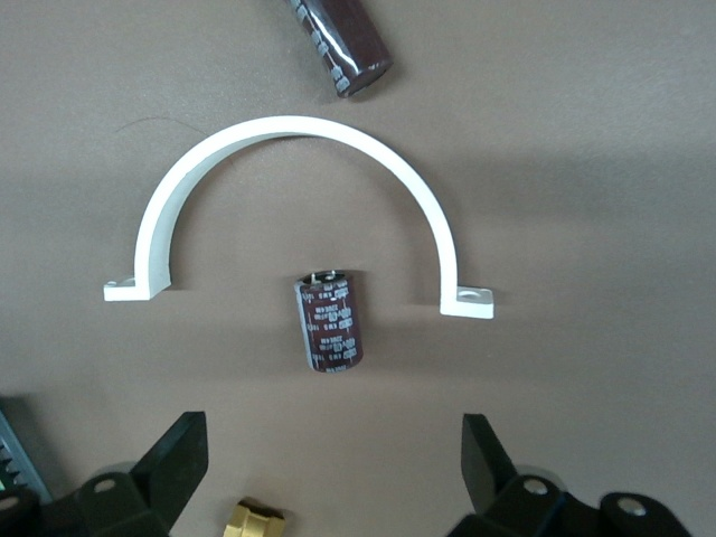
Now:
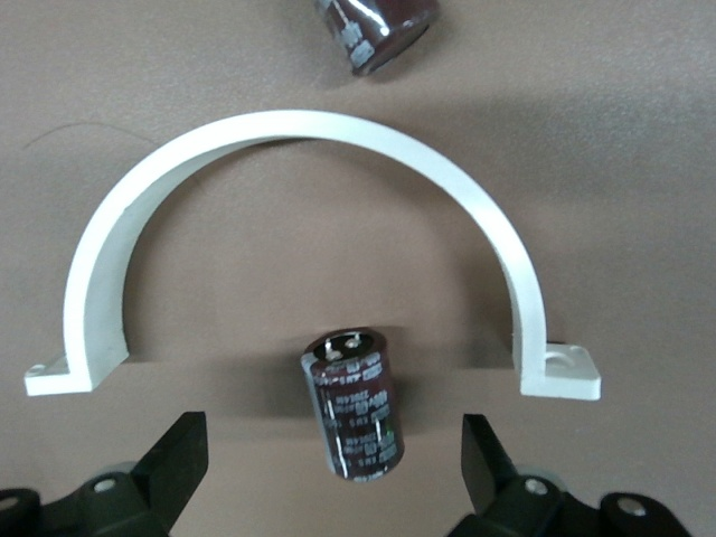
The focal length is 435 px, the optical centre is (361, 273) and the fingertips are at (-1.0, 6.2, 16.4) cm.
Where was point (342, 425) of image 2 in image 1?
[319, 329]
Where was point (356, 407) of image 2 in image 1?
[329, 315]
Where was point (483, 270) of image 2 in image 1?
[421, 231]
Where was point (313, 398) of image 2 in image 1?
[300, 311]
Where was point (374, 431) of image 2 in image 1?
[340, 334]
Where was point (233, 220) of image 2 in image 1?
[253, 190]
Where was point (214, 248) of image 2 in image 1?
[238, 209]
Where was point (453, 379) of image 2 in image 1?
[399, 311]
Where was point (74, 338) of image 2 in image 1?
[141, 260]
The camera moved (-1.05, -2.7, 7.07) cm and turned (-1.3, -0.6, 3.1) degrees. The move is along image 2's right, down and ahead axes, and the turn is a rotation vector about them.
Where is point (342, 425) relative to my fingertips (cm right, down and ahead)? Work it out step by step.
In image 1: (319, 329)
Lens distortion: small
With the camera's turn undone = (319, 329) rotated by (1.3, 0.6, -3.1) degrees = (327, 321)
Shift in y = 321 - 425 = -104 px
Pixels from centre = 321 - 273 = 48 px
Depth = (focal length * move down - pixels from centre * move ahead) / shift = (435 * (-2.7) - 48 * 7.07) / (-104) = (-1174.5 - 339.36) / (-104) = -1513.86 / (-104) = 14.6 cm
Right of the camera = (x - centre x) * depth / focal length = (342 - 361) * 14.6 / 435 = -0.6 cm
Down from the camera = (y - centre y) * depth / focal length = (425 - 273) * 14.6 / 435 = 5.1 cm
Offset = (right, down, depth) - fingertips = (-0.6, 5.1, 14.6) - (-1.0, 6.2, 16.4) = (0.4, -1.1, -1.8) cm
If I closed now, would that point be between the fingertips? maybe
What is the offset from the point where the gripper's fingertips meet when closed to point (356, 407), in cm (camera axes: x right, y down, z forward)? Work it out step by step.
In image 1: (329, 315)
Lens distortion: small
With the camera's turn undone = (329, 315) rotated by (1.3, 0.6, -3.1) degrees = (336, 307)
Shift in y = 307 - 407 = -100 px
Pixels from centre = 307 - 273 = 34 px
Depth = (focal length * move down - pixels from centre * move ahead) / shift = (435 * (-2.7) - 34 * 7.07) / (-100) = (-1174.5 - 240.38) / (-100) = -1414.88 / (-100) = 14.1 cm
Right of the camera = (x - centre x) * depth / focal length = (356 - 361) * 14.1 / 435 = -0.2 cm
Down from the camera = (y - centre y) * depth / focal length = (407 - 273) * 14.1 / 435 = 4.3 cm
Offset = (right, down, depth) - fingertips = (-0.2, 4.3, 14.1) - (-1.0, 6.2, 16.4) = (0.8, -1.9, -2.3) cm
If I closed now, would that point be between the fingertips? no
